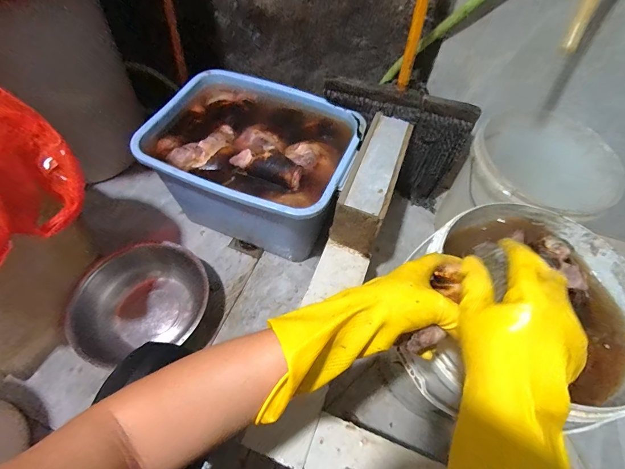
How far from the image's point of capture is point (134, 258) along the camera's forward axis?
0.822m

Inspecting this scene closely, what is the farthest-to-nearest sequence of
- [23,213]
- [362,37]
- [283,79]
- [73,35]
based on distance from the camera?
[283,79]
[362,37]
[73,35]
[23,213]

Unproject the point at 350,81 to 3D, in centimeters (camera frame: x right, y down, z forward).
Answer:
(9.6, -38.3, 80.0)

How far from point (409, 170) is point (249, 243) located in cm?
51.2

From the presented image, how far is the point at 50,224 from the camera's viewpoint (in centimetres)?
54.1

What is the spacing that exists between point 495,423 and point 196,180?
0.640 meters

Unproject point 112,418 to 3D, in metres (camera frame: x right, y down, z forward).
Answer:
(-0.149, 0.137, 0.239)

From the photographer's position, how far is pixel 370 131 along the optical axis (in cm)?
75.7

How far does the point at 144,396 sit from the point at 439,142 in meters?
0.811

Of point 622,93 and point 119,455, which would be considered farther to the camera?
point 622,93

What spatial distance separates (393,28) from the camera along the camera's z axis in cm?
81.3

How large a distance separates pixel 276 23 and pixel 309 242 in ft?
2.111

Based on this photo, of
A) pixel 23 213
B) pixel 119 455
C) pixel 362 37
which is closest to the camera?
pixel 119 455

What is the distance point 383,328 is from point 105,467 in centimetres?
22.5

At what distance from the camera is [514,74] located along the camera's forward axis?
0.802 meters

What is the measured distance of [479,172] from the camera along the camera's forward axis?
687 millimetres

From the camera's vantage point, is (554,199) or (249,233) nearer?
(554,199)

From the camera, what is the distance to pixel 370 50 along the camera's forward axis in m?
0.867

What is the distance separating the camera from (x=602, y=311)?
436mm

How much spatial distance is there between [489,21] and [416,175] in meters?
0.384

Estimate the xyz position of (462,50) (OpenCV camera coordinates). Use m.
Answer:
(0.368, -0.452, 0.782)

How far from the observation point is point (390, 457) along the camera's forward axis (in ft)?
1.646

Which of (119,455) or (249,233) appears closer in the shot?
(119,455)
